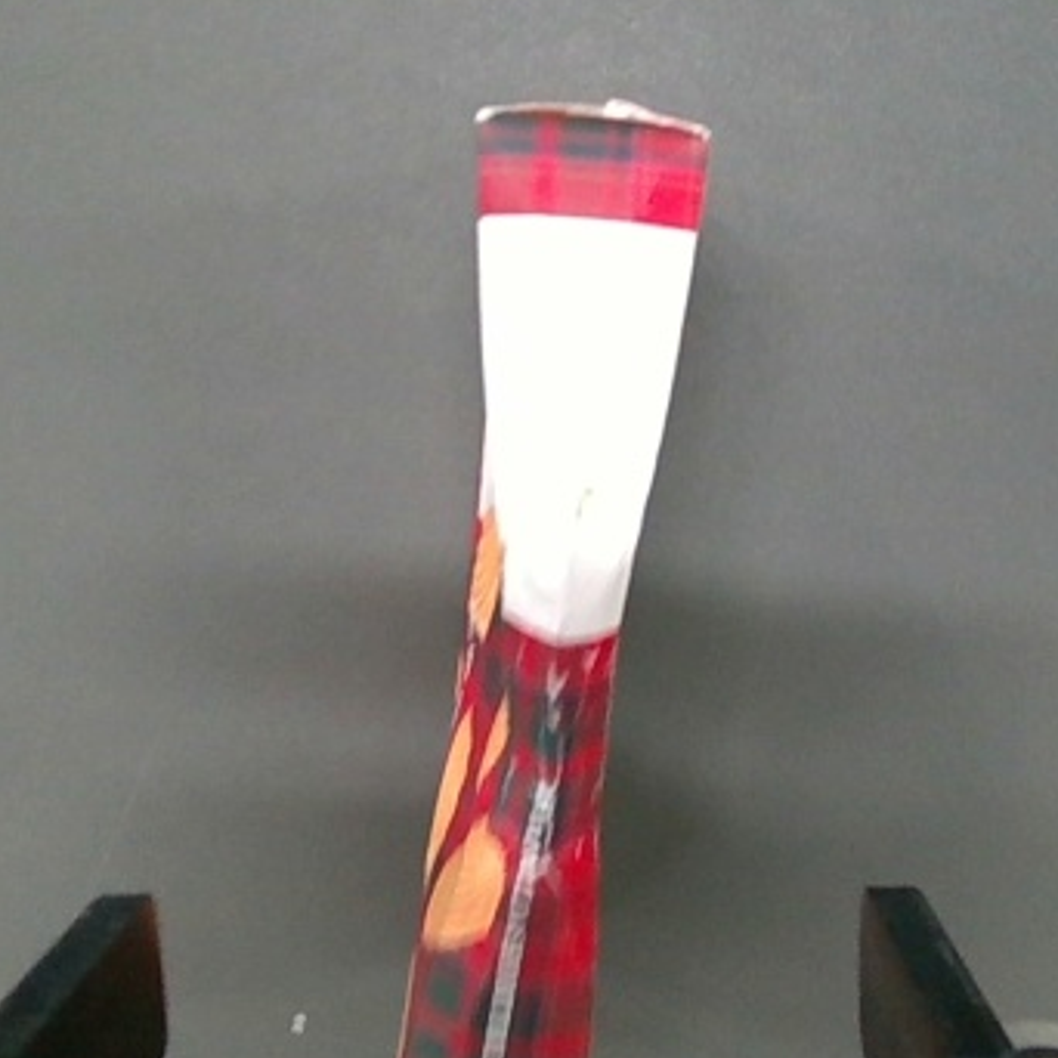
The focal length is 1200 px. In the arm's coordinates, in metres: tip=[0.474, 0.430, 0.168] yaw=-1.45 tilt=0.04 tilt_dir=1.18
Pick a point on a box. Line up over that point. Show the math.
Box: at (536, 781)
Spot straight below the gripper: (536, 744)
Gap right in the image ~ 0.000 m
Gap up in the image ~ -0.007 m
Image right, in the arm's axes = (cos(yaw), sin(yaw)) = (cos(-1.45), sin(-1.45)) = (0.121, -0.993)
Image up, in the arm's axes = (-sin(yaw), cos(yaw)) = (0.993, 0.121)
Move = gap right * image right + gap up * image up = 0.000 * (0.121, -0.993) + (-0.007) * (0.993, 0.121) = (-0.007, -0.001) m
New position = tip + move = (0.474, 0.430) + (-0.007, -0.001) = (0.467, 0.429) m
Length of the move = sqrt((-0.007)**2 + (-0.001)**2) = 0.007 m
Lined up before moving (within 0.02 m)? 0.007 < 0.02, so yes
